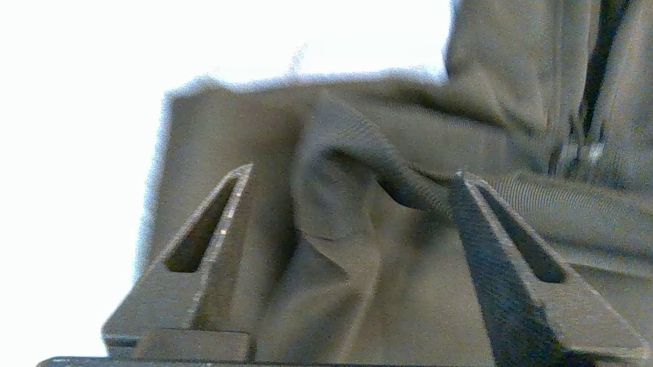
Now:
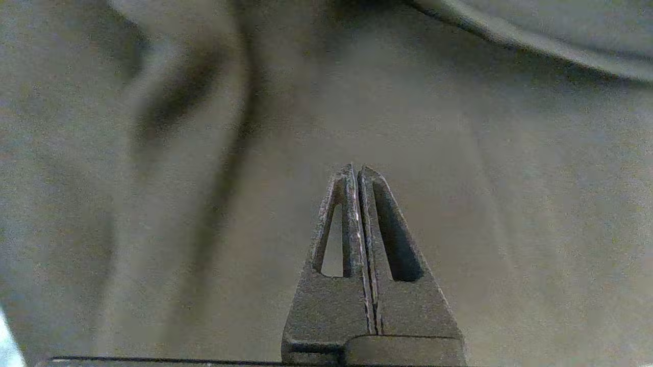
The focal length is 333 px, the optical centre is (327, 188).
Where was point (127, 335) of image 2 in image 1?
out of view
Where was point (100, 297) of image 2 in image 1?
out of view
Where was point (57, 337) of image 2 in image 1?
out of view
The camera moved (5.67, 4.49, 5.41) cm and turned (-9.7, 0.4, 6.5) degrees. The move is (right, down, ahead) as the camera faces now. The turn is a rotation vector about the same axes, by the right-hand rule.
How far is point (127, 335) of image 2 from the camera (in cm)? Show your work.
Match in image 1: out of view, so can't triangulate
Estimated depth ≈ 15.4 cm
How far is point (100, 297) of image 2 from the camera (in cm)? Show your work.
Match in image 1: out of view, so can't triangulate
Estimated depth ≈ 15.8 cm
